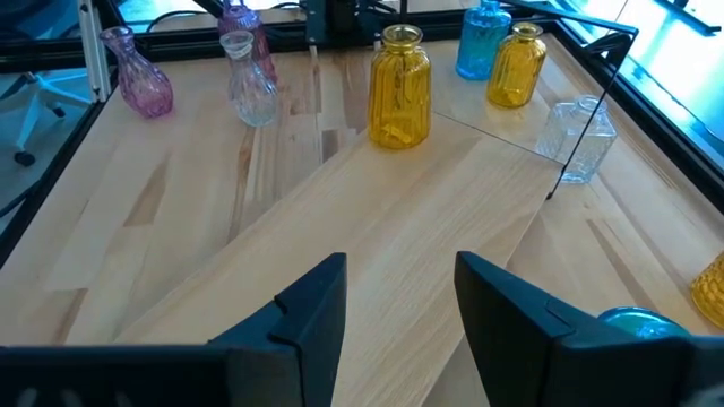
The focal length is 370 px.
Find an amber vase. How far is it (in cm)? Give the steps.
Pixel: (398, 109)
Edge pixels: (399, 25), (399, 148)
Size in the image = 148 − 25 = 123 px
Actual size ≈ 11.5 cm
Depth = focal length × actual size / size in the image = 370 × 11.5 / 123 = 34.6 cm
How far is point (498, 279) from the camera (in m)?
0.083
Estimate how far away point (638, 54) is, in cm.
228.6
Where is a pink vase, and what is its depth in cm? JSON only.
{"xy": [144, 84], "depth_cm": 47.6}
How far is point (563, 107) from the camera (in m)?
0.381
